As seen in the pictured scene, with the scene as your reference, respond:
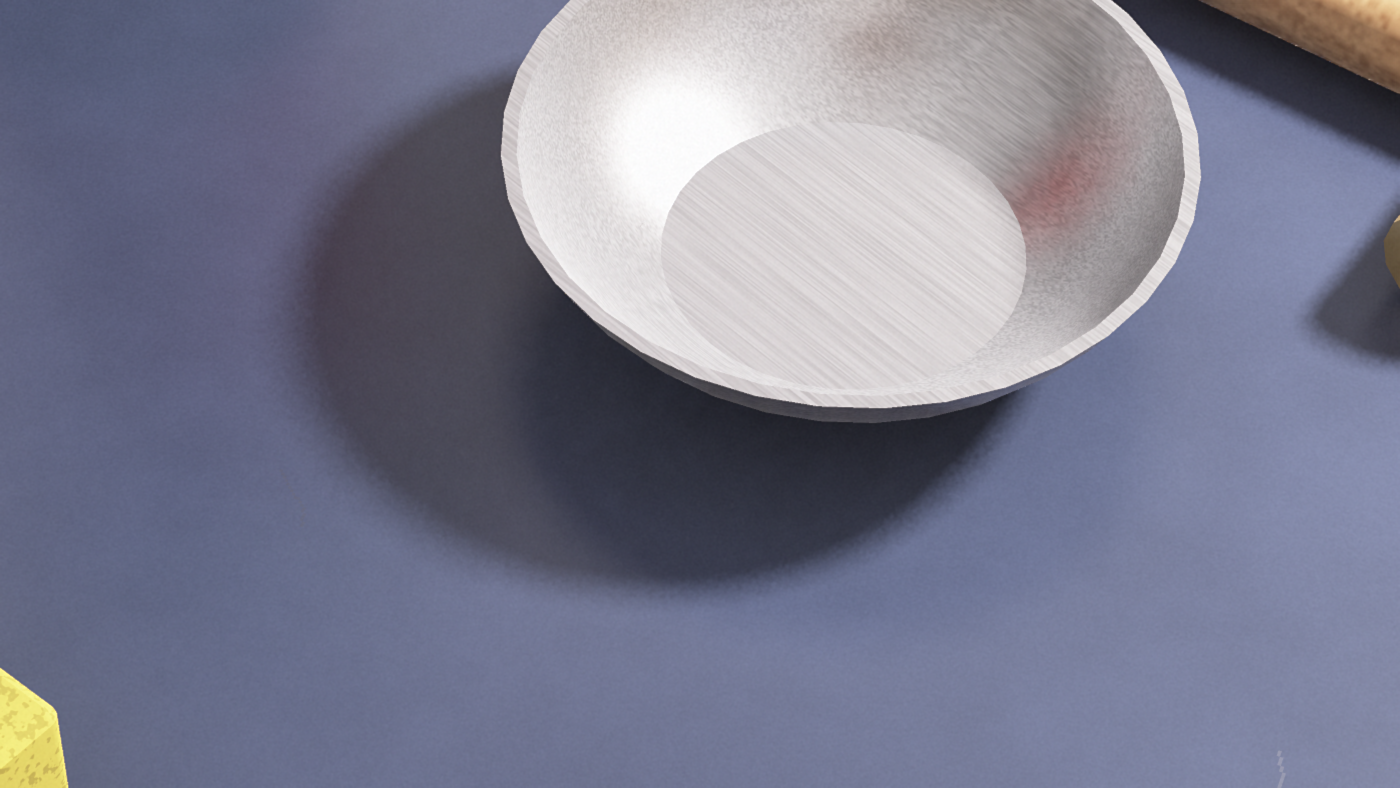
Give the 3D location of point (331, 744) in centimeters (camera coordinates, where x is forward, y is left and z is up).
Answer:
(75.2, 6.6, -6.3)

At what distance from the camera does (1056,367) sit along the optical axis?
0.771 meters

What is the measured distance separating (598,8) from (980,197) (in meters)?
0.085

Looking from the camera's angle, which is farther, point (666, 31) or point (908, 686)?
point (666, 31)

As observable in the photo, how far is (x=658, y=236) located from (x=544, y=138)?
0.104 feet

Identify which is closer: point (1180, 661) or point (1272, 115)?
point (1180, 661)

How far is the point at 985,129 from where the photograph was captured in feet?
2.777

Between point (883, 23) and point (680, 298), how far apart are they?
0.078m

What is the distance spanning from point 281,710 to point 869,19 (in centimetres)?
19.8

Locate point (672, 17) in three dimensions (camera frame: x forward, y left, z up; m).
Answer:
(0.844, 0.006, 0.076)

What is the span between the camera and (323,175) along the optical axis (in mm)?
845

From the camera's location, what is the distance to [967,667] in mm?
767

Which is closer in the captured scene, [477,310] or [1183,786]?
[1183,786]

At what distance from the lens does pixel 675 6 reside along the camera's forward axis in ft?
2.770

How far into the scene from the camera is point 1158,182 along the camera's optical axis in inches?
31.96

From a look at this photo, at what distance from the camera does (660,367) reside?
77.5 centimetres

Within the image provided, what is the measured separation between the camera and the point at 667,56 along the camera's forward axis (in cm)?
84.4

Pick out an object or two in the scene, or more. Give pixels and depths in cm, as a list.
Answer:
- bowl [852,190]: 84.0 cm
